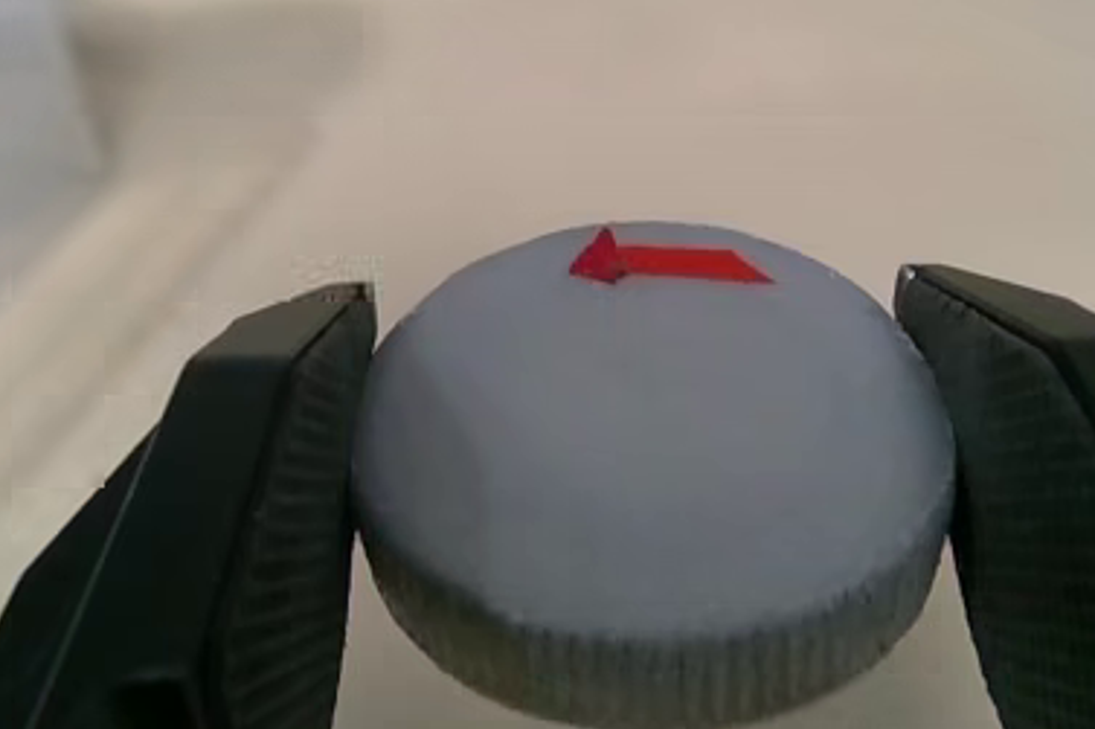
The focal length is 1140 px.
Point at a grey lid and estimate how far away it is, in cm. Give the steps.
Position in the image: (654, 474)
Edge pixels: (352, 477), (954, 477)
Apparent size = 954 - 352 = 602 px
True size ≈ 4.4 cm
Distance = focal length · true size / apparent size = 1140 · 4.4 / 602 = 8.3 cm
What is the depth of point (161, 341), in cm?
18.4
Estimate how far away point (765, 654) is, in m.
0.072
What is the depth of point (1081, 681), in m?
0.068
